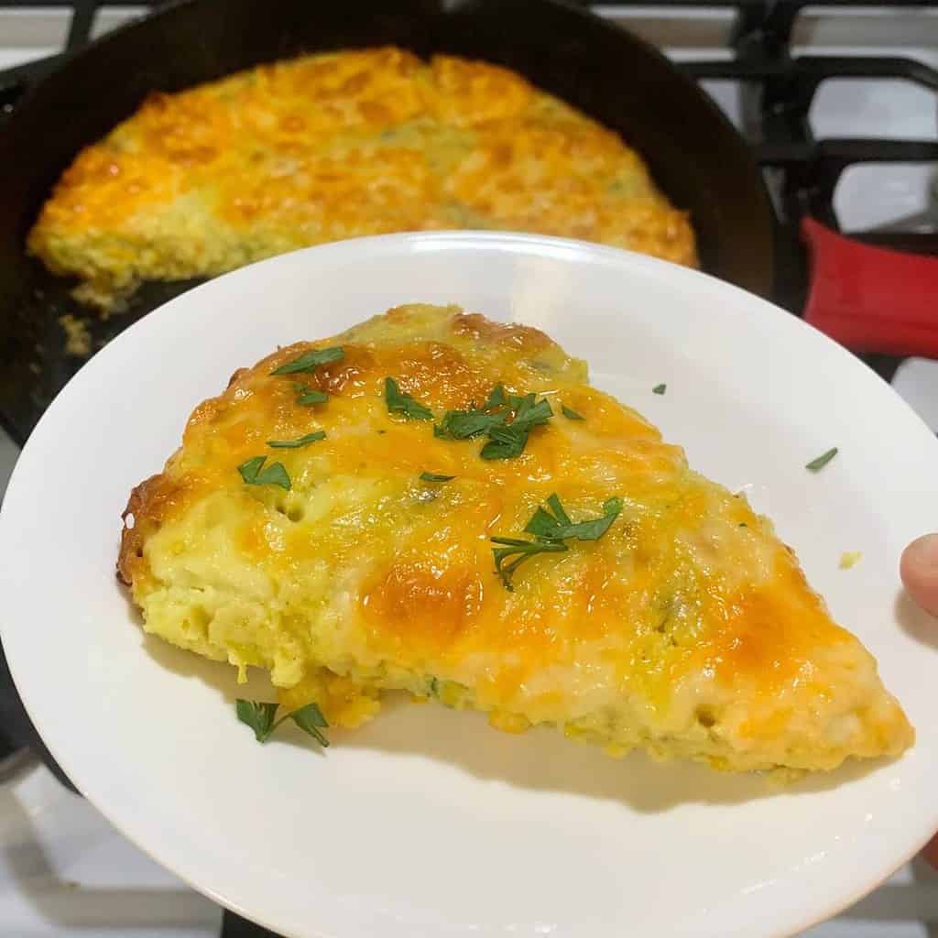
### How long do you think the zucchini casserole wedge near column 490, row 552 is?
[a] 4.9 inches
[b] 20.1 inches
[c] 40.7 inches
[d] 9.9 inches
a

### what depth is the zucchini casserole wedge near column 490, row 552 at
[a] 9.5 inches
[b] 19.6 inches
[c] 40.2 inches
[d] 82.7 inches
a

